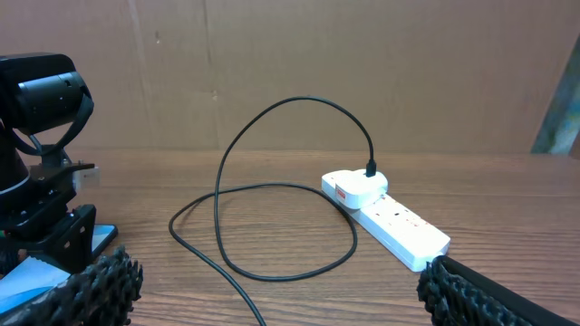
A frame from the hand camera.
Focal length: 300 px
- Relative to the gripper, is the socket at [390, 215] on the left?
- no
- What lateral correction lines the TCP up with the plug at [355, 186]? [inches] Roughly is fine.
- right 4 in
- How far forward, along the gripper's axis, is the plug at [355, 186] from the tips of the jaws? [inches] Roughly is fine.
- 11 in
- Depth estimate for the socket at [390, 215], please. [inches] Roughly is fine.
- 15 in
